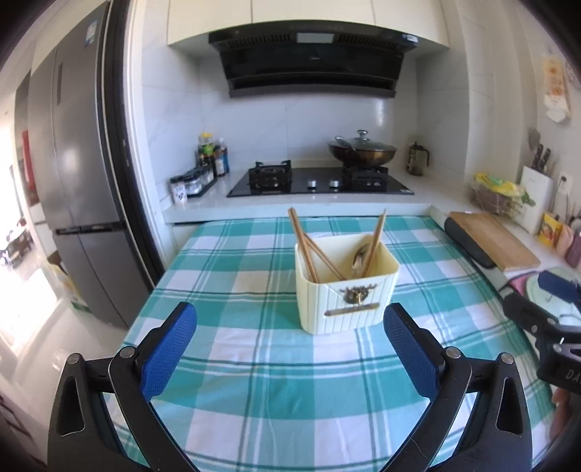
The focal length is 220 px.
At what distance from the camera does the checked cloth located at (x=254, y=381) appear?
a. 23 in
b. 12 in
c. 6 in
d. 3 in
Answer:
b.
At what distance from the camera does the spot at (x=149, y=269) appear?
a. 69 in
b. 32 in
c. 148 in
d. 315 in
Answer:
b.
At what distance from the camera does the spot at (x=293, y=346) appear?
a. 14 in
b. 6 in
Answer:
a.
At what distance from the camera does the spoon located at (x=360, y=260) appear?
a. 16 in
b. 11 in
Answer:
a.
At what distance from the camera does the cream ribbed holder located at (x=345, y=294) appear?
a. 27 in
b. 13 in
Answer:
b.
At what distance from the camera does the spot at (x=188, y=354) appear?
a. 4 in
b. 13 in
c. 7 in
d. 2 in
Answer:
b.
